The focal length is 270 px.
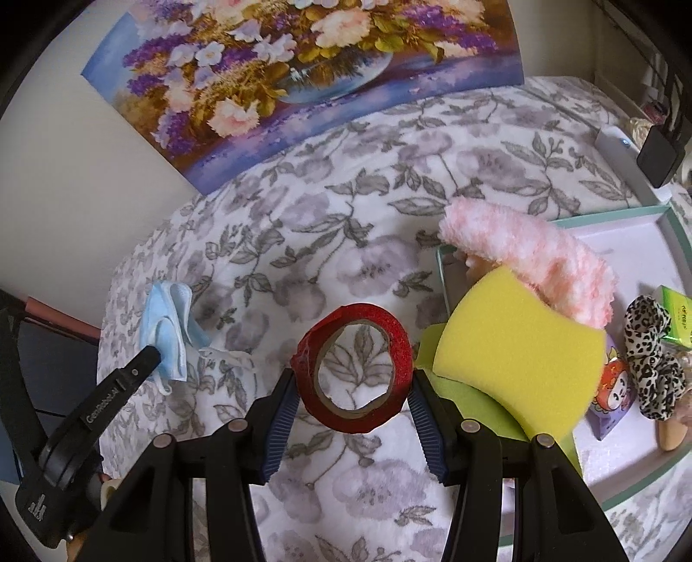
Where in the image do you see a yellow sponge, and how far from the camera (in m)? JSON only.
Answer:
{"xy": [519, 342], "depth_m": 0.120}

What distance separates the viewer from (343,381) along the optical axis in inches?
8.62

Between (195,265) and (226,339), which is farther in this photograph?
(195,265)

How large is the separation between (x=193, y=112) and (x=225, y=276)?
0.273m

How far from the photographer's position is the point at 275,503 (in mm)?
203

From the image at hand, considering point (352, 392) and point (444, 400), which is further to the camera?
point (352, 392)

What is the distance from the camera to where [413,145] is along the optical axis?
26.1 cm

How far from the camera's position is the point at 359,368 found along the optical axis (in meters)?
0.217

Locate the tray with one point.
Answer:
(675, 242)

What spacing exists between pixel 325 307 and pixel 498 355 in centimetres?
16.1

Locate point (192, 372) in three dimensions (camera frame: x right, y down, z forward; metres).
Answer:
(-0.208, 0.089, 0.296)

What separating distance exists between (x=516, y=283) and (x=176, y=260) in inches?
19.21

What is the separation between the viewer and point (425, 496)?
0.536 feet

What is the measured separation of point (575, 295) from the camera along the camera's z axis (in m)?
0.125

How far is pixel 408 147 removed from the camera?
26.5 cm

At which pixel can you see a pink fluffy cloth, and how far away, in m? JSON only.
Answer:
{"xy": [532, 260], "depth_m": 0.131}

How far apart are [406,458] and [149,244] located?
0.654m

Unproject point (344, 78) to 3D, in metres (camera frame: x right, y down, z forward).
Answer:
(-0.009, -0.308, 0.265)

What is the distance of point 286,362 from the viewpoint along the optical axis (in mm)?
245

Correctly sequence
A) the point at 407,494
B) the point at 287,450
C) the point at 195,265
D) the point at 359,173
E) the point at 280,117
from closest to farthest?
1. the point at 407,494
2. the point at 287,450
3. the point at 359,173
4. the point at 280,117
5. the point at 195,265
